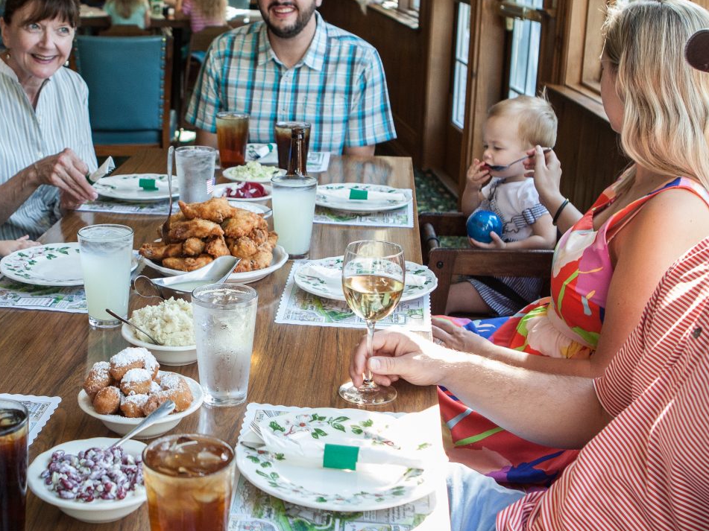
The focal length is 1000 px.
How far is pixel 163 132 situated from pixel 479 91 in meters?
1.71

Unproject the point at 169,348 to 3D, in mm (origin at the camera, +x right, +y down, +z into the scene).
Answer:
(-269, 120, 1442)

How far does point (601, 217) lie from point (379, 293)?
0.65 meters

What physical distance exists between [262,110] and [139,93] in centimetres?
126

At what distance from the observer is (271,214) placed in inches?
88.1

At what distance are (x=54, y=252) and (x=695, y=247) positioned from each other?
1.18m

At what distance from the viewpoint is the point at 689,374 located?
121 cm

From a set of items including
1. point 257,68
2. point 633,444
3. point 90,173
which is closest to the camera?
point 633,444

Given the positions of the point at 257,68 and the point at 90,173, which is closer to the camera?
the point at 90,173

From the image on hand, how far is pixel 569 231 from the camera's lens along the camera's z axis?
2.06 metres

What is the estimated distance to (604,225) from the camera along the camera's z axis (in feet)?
6.08

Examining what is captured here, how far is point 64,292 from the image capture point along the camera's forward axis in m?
1.80

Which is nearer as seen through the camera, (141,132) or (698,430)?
(698,430)

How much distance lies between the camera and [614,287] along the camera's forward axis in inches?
68.3

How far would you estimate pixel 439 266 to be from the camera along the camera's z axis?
2.35m

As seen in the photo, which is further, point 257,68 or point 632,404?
point 257,68

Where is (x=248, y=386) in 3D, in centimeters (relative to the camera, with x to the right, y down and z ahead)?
(-15, 17, 141)

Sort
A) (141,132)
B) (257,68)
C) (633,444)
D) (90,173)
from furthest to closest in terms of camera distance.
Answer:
(141,132) > (257,68) > (90,173) > (633,444)

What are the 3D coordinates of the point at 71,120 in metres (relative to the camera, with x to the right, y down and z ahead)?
(-0.89, -0.46, 3.06)

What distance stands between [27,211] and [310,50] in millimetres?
1159

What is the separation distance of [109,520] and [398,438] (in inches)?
15.4

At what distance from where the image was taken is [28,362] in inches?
58.1

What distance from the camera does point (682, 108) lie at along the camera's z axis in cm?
179
